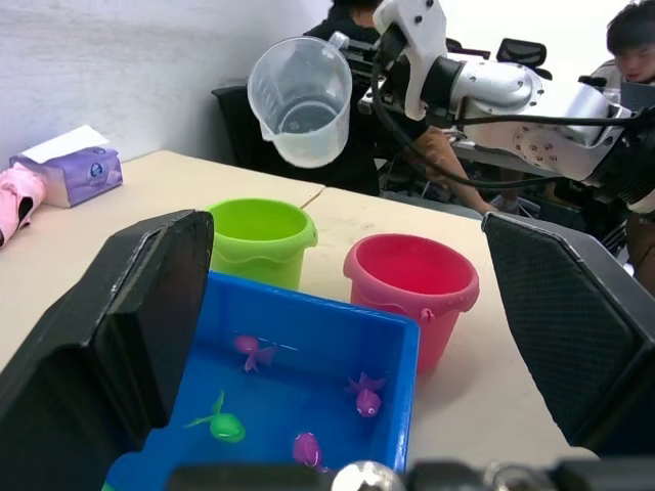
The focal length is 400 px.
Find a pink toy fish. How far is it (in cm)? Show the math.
Location: (247, 345)
Endpoints: (235, 348), (270, 363)
Apparent span = √((270 - 235)² + (363 - 348)²) = 38 px
Physical span ≈ 3.0 cm
Depth = focal length · physical span / apparent span = 400 · 3.0 / 38 = 31.6 cm
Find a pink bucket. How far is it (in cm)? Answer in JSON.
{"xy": [412, 276], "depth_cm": 37.6}
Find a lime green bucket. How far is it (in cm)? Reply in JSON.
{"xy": [264, 256], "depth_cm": 33.8}
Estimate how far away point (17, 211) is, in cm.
47.4
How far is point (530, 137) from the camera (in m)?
0.304
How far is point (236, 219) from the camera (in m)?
0.407
